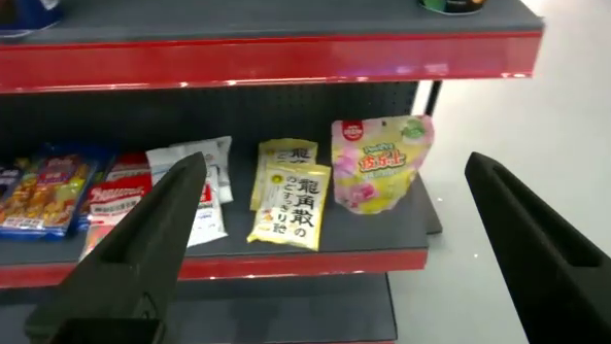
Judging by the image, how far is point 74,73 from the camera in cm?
30.6

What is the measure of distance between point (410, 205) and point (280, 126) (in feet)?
1.09

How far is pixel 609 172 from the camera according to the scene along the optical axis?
145.0 centimetres

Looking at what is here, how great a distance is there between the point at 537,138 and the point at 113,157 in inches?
67.50

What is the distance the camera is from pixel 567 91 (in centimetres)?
176.2

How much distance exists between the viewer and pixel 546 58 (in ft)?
6.34

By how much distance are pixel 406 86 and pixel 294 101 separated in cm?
23.7

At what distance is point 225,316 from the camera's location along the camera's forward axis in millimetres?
951

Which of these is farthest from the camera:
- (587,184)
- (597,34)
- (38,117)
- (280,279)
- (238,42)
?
(597,34)

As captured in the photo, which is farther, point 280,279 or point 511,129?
point 511,129

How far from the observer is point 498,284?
1.13 meters

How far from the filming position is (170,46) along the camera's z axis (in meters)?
0.30

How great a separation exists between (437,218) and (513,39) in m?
1.07

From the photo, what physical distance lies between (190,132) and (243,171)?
0.16 m

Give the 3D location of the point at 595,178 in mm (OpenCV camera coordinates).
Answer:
(1231, 28, 1430)

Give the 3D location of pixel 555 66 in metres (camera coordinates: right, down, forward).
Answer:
(1.394, -0.588, 1.883)

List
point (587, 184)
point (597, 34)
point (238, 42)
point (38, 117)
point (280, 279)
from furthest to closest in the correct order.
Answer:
point (597, 34), point (587, 184), point (280, 279), point (38, 117), point (238, 42)

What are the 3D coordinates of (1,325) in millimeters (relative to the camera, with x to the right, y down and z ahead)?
(-843, 427, 955)

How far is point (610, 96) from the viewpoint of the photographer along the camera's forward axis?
1740mm

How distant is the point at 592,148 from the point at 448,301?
1.08 meters

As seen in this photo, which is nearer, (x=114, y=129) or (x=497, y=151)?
(x=114, y=129)

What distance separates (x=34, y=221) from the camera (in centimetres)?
64.6

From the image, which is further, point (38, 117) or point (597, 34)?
point (597, 34)
